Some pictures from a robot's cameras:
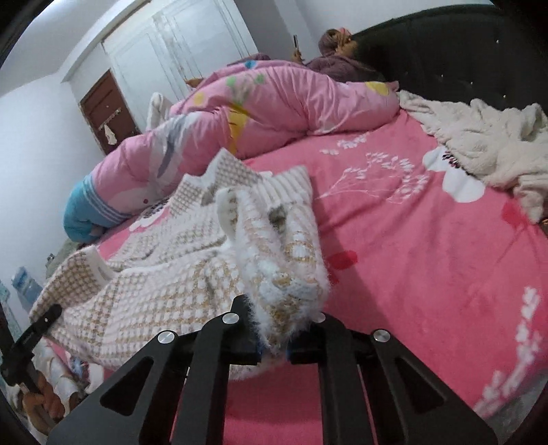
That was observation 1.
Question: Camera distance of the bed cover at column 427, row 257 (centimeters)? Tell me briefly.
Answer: Estimated at 18.2 cm.

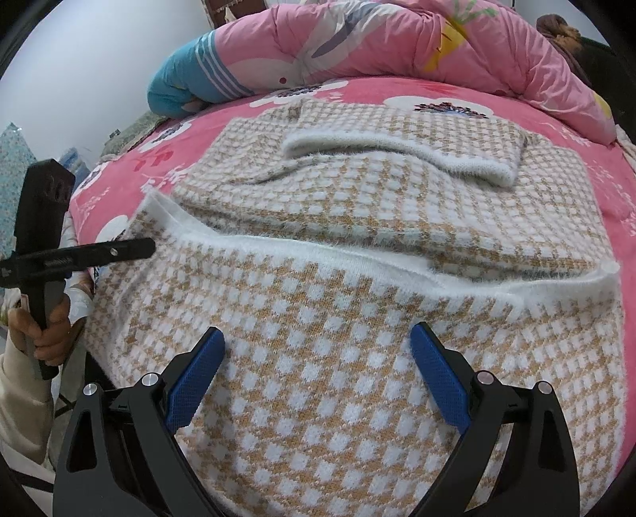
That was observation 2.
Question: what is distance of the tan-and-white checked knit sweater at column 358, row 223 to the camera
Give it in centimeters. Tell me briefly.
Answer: That's 12.6 cm.

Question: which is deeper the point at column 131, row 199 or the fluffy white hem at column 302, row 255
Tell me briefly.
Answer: The point at column 131, row 199.

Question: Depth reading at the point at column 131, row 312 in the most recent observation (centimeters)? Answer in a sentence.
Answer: The point at column 131, row 312 in the most recent observation sits about 15.6 cm away.

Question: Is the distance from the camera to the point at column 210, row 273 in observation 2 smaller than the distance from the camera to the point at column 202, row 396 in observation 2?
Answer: No.

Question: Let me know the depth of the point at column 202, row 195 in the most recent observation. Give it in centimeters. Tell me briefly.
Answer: Looks like 19.1 cm.

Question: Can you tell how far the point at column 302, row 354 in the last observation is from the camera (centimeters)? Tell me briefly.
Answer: Roughly 10.6 cm from the viewpoint.

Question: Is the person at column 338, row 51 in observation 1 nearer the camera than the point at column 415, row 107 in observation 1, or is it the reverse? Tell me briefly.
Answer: The point at column 415, row 107 in observation 1.

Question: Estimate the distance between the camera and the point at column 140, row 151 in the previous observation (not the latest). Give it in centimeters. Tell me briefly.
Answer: 60.4 cm.

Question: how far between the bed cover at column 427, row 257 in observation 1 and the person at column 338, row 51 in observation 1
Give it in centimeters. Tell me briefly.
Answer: The distance is about 115.3 cm.

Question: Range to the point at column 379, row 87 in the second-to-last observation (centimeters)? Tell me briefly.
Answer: About 54.6 cm from the camera.

